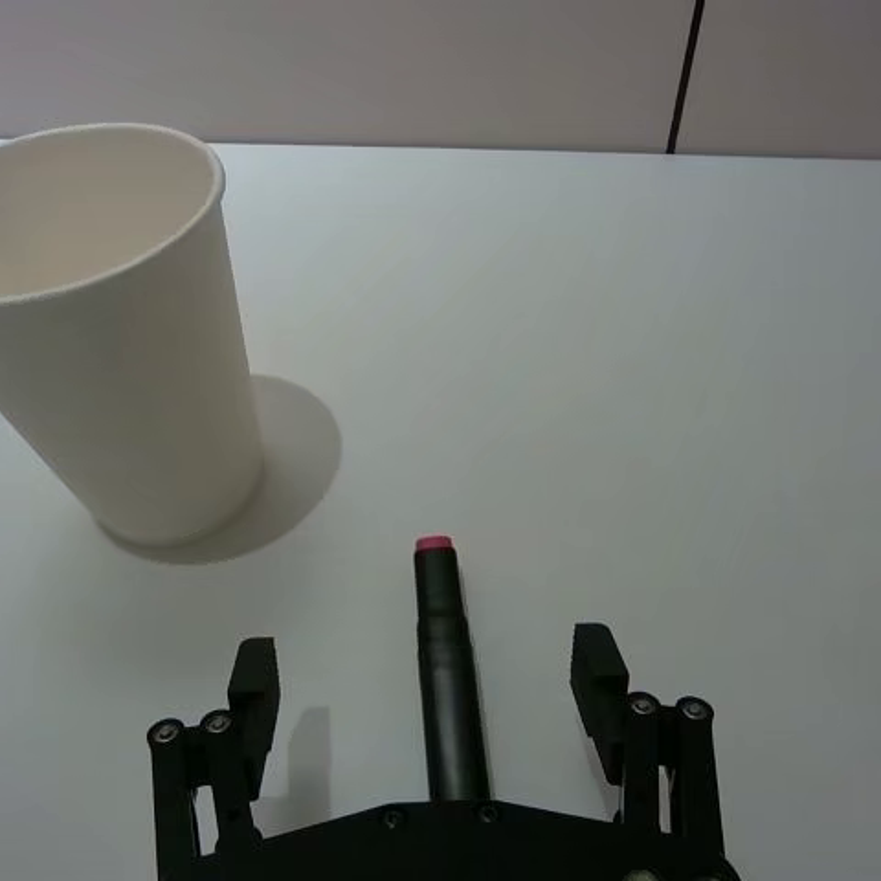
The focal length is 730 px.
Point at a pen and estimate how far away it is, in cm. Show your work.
Position in the image: (446, 681)
Endpoints: (420, 671), (476, 667)
Size in pixels = sqrt((476 - 420)^2 + (671 - 667)^2) = 56 px
Physical size ≈ 1.6 cm
Distance = focal length * physical size / size in pixels = 730 * 1.6 / 56 = 20.9 cm
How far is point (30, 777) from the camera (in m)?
0.20
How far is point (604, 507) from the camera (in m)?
0.25
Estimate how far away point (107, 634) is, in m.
0.23
